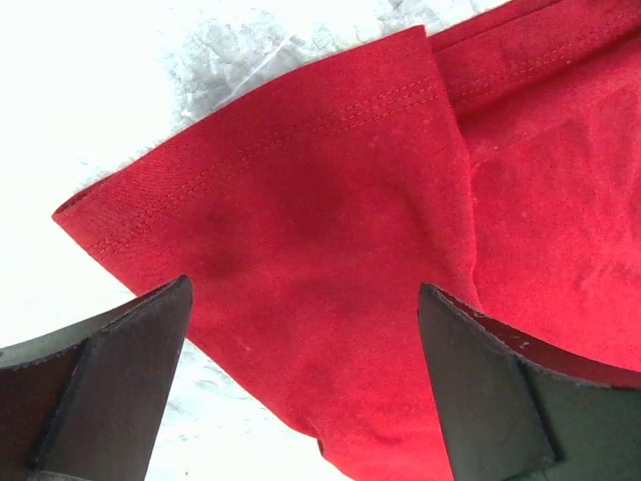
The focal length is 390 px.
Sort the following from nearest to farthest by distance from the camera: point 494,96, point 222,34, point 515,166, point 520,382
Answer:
point 520,382, point 222,34, point 494,96, point 515,166

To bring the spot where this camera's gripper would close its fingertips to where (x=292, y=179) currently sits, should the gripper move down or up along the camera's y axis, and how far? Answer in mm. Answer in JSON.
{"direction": "up", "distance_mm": 45}

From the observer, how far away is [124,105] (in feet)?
0.48

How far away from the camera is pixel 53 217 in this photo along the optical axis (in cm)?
16.3

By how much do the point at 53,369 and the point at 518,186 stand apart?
19.7 cm

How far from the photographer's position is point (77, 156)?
15.4 cm

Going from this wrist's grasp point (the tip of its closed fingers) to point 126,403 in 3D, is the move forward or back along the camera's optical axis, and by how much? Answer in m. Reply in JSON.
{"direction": "back", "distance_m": 0.049}

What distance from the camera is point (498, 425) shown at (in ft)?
0.27

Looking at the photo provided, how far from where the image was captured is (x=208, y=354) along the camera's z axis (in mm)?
211

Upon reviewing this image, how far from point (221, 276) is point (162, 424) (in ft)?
0.39

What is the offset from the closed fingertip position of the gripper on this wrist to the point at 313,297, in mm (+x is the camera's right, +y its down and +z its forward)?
(3, 11, 56)

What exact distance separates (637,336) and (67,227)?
353 mm

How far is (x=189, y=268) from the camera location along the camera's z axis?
0.18 meters

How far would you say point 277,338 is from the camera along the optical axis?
0.705 feet

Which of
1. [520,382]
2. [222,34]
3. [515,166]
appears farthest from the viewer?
[515,166]

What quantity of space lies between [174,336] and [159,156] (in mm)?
73

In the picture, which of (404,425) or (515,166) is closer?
(515,166)

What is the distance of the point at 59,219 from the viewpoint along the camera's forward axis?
0.16 m

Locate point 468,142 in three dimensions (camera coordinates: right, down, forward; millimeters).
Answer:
(66, -44, 173)

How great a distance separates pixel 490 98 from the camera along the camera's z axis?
0.17 metres

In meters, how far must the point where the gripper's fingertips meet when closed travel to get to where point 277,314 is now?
0.06

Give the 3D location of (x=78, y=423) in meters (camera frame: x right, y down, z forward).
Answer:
(-0.050, 0.038, 0.081)

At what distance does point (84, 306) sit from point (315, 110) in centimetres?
14.4

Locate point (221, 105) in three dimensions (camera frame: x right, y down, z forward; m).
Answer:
(-0.038, -0.054, 0.153)

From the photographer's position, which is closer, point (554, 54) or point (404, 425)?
point (554, 54)

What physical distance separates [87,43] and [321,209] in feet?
0.35
